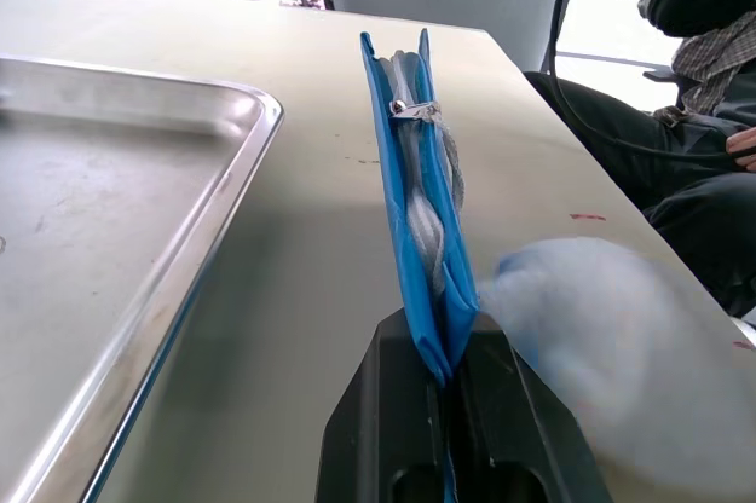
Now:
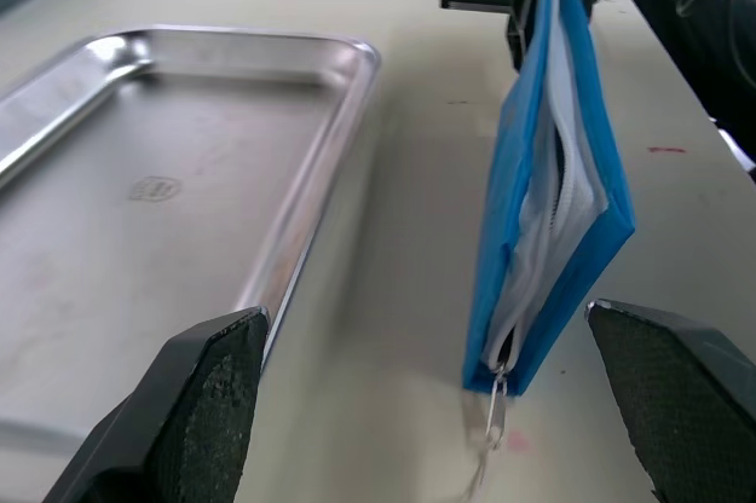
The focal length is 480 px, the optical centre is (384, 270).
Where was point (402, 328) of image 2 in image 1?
[306, 437]
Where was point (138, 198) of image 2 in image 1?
out of view
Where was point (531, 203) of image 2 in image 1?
moved
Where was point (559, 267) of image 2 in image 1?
moved
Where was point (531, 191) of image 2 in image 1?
moved
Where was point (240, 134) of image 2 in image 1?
[104, 185]
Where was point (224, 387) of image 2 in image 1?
on the gripper
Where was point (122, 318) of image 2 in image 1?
out of view
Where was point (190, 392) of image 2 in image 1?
on the gripper
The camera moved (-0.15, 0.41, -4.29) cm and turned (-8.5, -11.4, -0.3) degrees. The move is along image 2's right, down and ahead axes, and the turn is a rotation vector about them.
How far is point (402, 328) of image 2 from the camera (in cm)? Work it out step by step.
In image 1: (306, 437)
Lens distortion: small
With the camera's turn undone = (306, 437) rotated by (8.5, 11.4, 0.3) degrees = (403, 359)
Parallax in y = 359 - 328 = 31 px
Pixels from centre = 359 - 270 = 89 px
Depth = (focal length * move down - pixels from centre * move ahead) / parallax = (480 * 0.41 - 89 * (-4.29)) / 31 = (196.8 - (-381.81)) / 31 = 578.61 / 31 = 18.7 cm
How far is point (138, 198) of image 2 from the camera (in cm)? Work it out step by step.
In image 1: out of view, so can't triangulate
Depth by eye ~ 24.7 cm
